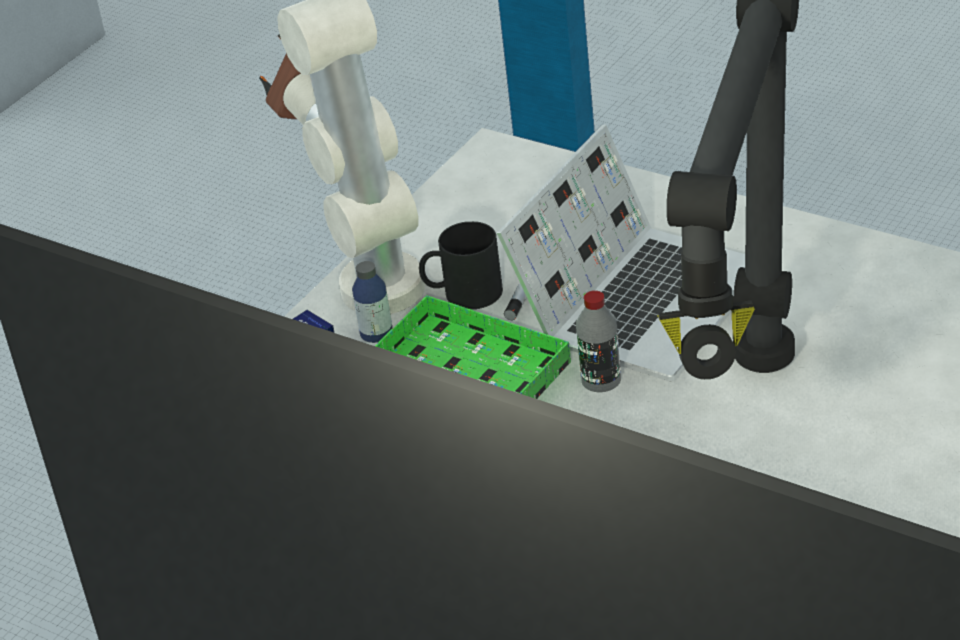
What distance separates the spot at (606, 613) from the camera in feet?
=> 8.1 ft
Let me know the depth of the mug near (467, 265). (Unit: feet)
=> 10.8 ft
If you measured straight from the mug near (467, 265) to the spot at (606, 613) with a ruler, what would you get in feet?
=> 3.1 ft
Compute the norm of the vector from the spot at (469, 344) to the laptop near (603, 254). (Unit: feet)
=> 0.9 ft
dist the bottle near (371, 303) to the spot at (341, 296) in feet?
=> 0.5 ft
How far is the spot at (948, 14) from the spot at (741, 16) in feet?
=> 8.5 ft
